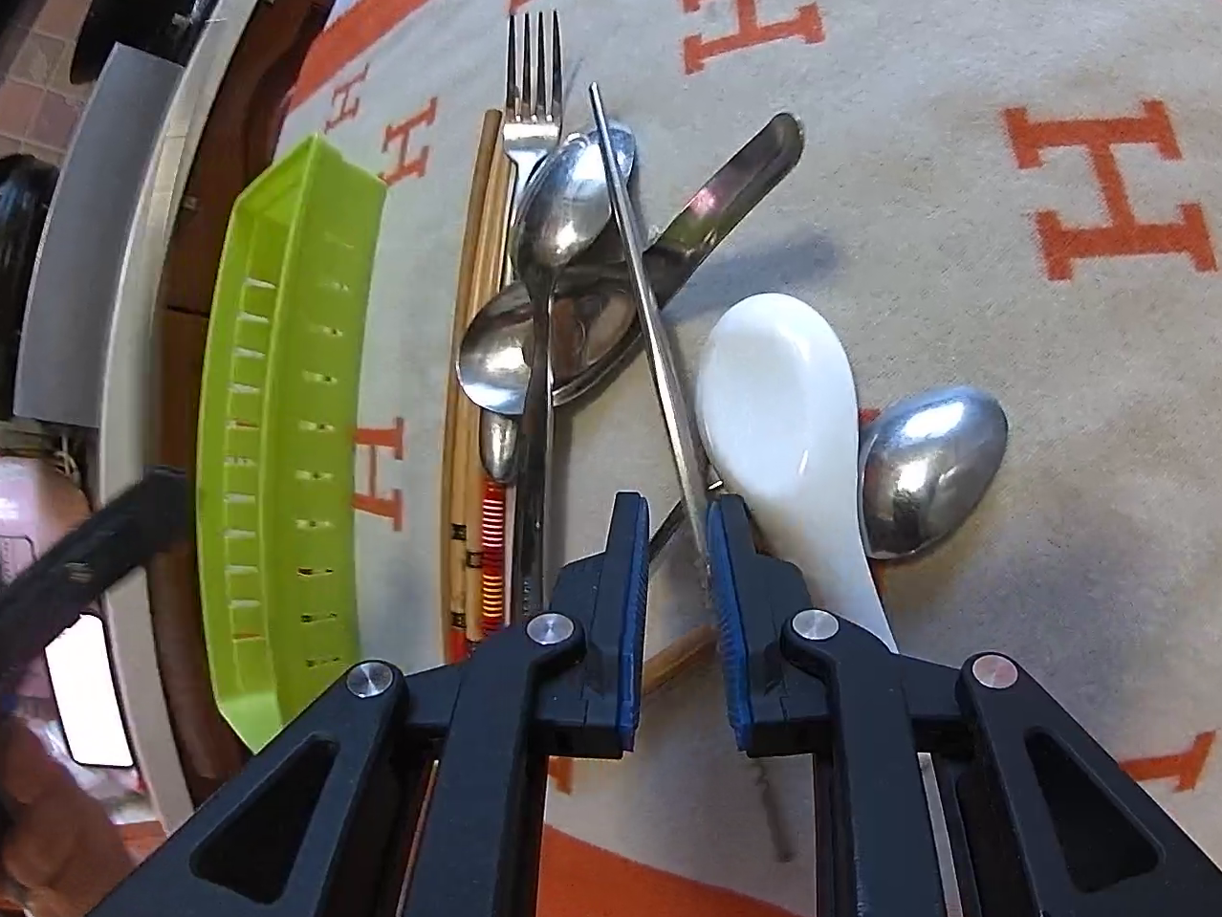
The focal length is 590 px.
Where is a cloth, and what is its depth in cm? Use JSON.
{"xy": [1077, 28], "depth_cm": 10.8}
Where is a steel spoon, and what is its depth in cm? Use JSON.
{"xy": [928, 459], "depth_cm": 11.2}
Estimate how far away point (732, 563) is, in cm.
9.8
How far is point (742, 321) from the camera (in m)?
0.14
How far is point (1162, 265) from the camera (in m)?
0.10
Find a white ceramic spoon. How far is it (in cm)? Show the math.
Pixel: (774, 373)
Opposite edges: (728, 488), (858, 467)
Span in pixels = √((858 - 728)² + (488 - 467)²) = 132 px
Actual span ≈ 2.8 cm
Distance from the camera = focal length × actual span / span in pixels = 590 × 2.8 / 132 = 12.5 cm
